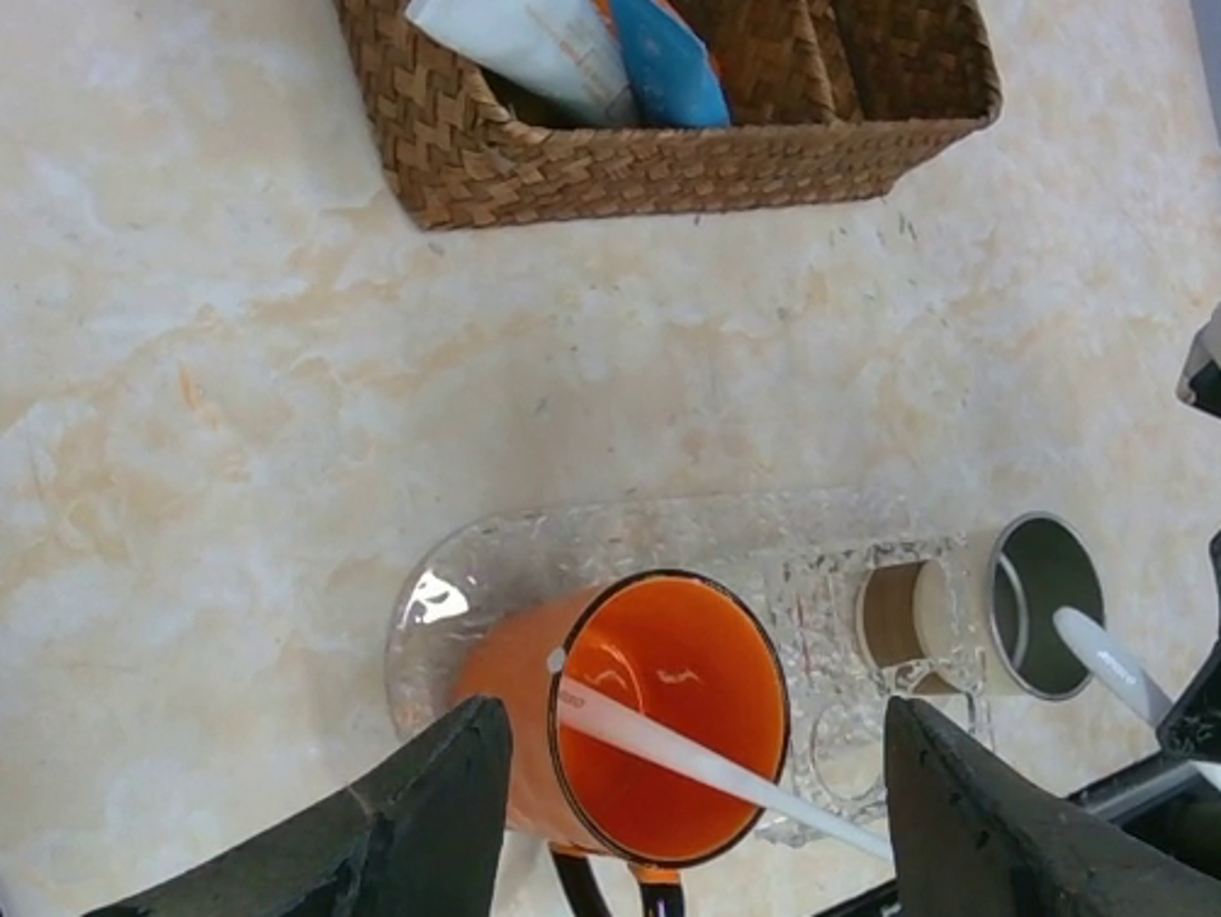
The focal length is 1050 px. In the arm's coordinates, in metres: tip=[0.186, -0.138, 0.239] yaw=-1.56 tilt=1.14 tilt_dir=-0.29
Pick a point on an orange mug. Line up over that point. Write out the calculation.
Orange mug: at (650, 638)
Going straight down, the gripper lands at: (302, 752)
Offset right in the image: about 0.107 m
Offset up in the image: about 0.042 m
Image right, in the arm's axes = (cos(yaw), sin(yaw)) = (cos(-1.56), sin(-1.56)) = (0.011, -1.000)
Image up, in the arm's axes = (-sin(yaw), cos(yaw)) = (1.000, 0.011)
Move = offset right * image right + offset up * image up = 0.107 * (0.011, -1.000) + 0.042 * (1.000, 0.011) = (0.043, -0.107) m
Target = tip + move = (0.186, -0.138) + (0.043, -0.107) = (0.229, -0.245) m
Length of the move = sqrt(0.043^2 + (-0.107)^2) = 0.115 m
Lined up before the move (within 0.02 m)? 0.115 >= 0.02, so no
